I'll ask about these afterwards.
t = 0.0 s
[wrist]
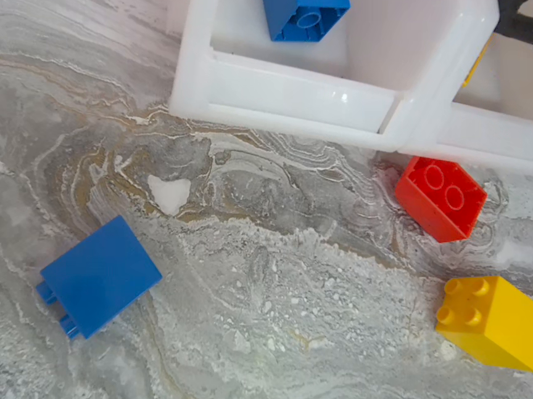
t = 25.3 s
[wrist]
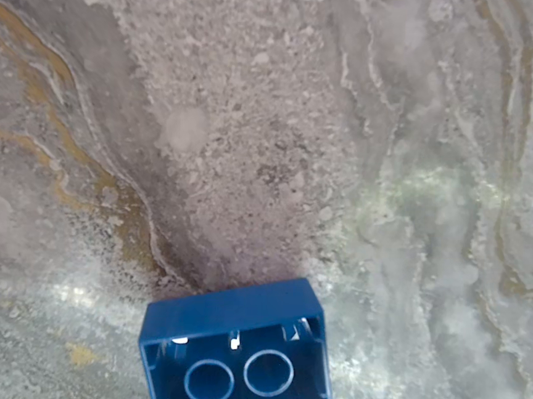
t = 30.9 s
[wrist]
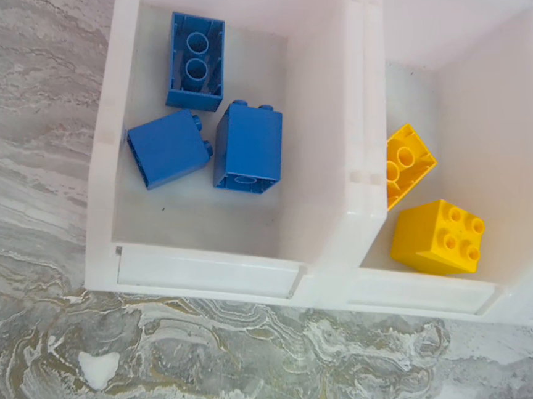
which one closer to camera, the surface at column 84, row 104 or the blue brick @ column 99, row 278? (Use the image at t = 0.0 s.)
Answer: The blue brick @ column 99, row 278 is nearer the lens.
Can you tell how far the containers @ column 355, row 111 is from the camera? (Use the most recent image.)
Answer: Roughly 20.4 cm from the viewpoint.
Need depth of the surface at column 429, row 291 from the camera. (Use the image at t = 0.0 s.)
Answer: That's 25.2 cm.
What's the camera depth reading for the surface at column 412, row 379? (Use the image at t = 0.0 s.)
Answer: The surface at column 412, row 379 sits about 23.6 cm away.
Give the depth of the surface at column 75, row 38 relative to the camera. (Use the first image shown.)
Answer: Somewhere near 19.4 cm.
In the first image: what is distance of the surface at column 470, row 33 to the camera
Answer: Roughly 19.3 cm.
